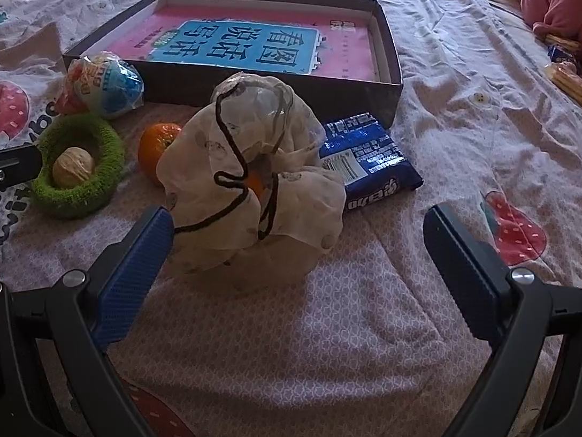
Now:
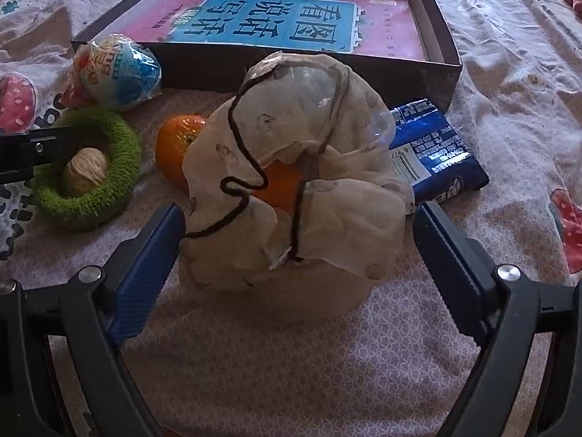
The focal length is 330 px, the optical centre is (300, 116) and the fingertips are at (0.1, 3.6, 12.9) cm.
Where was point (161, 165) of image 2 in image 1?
[142, 165]
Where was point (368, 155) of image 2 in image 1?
[308, 154]
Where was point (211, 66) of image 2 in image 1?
[187, 83]
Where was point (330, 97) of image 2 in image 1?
[275, 110]
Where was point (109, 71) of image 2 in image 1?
[100, 83]
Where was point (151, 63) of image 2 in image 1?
[135, 78]
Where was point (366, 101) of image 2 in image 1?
[302, 113]
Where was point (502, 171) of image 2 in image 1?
[438, 175]
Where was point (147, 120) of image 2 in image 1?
[131, 127]
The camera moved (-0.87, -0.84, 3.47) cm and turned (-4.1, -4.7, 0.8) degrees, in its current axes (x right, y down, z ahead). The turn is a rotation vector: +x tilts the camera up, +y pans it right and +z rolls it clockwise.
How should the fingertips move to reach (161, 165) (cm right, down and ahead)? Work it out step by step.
Same point in image 1: (142, 165)
Lens distortion: too large to triangulate
Depth ≈ 16.0 cm
Right of the camera ≈ -7.3 cm
Down from the camera ≈ 2.6 cm
From the fingertips = (right, down, depth) − fingertips = (-7.3, 2.6, 16.0) − (0.1, 3.6, 12.9) = (-7.4, -1.0, 3.1) cm
Between the fingers? no
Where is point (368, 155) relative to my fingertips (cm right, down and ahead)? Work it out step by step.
Same point in image 1: (308, 154)
Lens distortion: small
Corrected for the turn = (308, 154) rotated by (4.1, 4.7, -0.8) degrees = (335, 130)
Disparity in x = 335 − 368 = -33 px
Pixels from centre = 335 − 300 = 35 px
Depth = (focal length × move right − pixels from centre × move ahead) / disparity = (330 × (-0.87) − 35 × 3.47) / (-33) = (-287.1 − 121.45) / (-33) = -408.55 / (-33) = 12.4 cm
Right of the camera = (x − centre x) × depth / focal length = (368 − 300) × 12.4 / 330 = 2.6 cm
Down from the camera = (y − centre y) × depth / focal length = (155 − 116) × 12.4 / 330 = 1.5 cm
From the fingertips = (right, down, depth) − fingertips = (2.6, 1.5, 12.4) − (0.1, 3.6, 12.9) = (2.5, -2.1, -0.5) cm
Between the fingers? no
